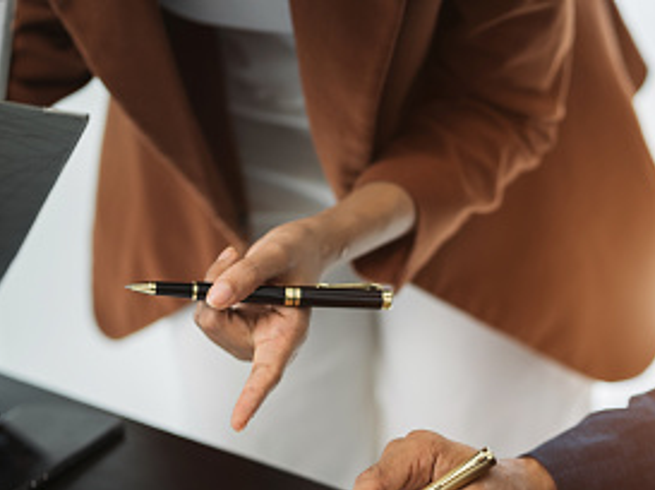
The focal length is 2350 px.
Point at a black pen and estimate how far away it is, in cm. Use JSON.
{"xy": [284, 294], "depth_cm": 131.0}
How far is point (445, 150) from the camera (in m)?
1.586
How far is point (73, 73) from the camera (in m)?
1.605
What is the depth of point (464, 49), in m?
1.614
